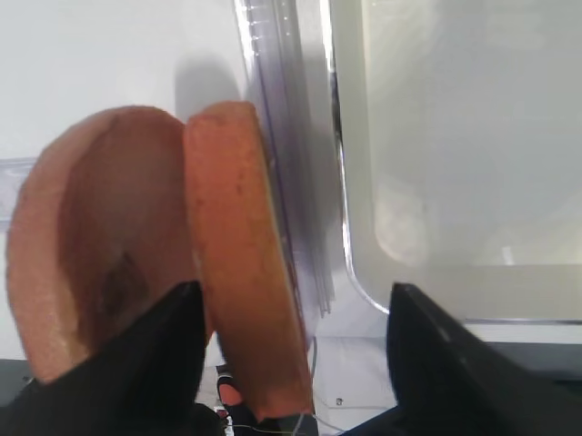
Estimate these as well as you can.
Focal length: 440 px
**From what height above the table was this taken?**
The camera is at 16.2 centimeters.

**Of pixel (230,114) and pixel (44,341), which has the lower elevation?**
Pixel (230,114) is lower.

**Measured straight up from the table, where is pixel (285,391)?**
It's 9.2 centimeters up.

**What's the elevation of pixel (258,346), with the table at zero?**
Its height is 9.5 centimeters.

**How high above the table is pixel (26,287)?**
It's 9.6 centimeters up.

